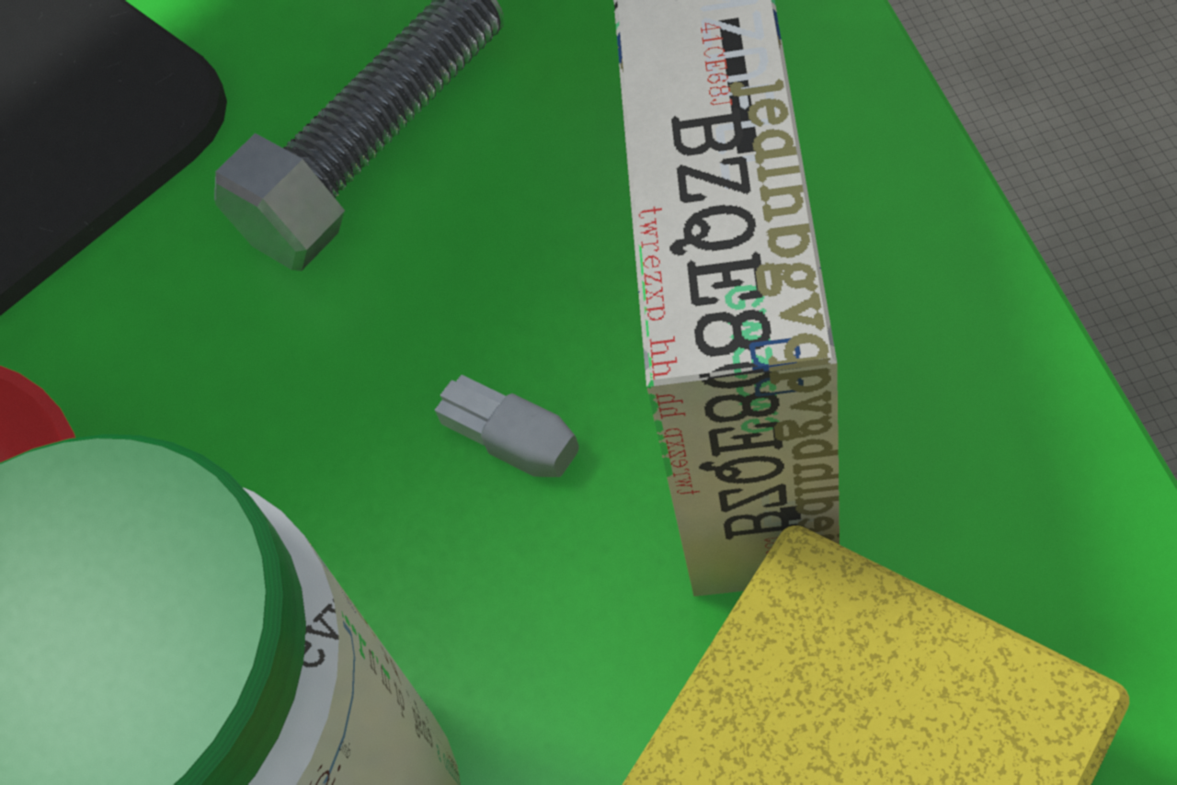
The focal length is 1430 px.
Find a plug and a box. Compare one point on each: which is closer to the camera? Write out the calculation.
Plug: pixel (508, 427), depth ≈ 34.2 cm
Box: pixel (727, 282), depth ≈ 25.7 cm
Compare the depths: 25.7 < 34.2
Answer: box
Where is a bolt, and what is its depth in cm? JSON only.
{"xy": [347, 134], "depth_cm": 38.7}
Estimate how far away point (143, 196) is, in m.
0.41
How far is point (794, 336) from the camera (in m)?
0.25
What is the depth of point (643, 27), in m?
0.29
